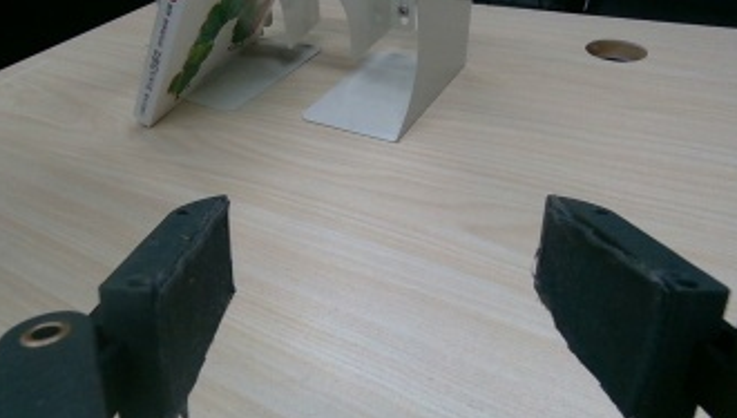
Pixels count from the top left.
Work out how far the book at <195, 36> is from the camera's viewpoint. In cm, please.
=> 35.3 cm.
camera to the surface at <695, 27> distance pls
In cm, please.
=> 46.1 cm.
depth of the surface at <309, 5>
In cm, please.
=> 44.3 cm.
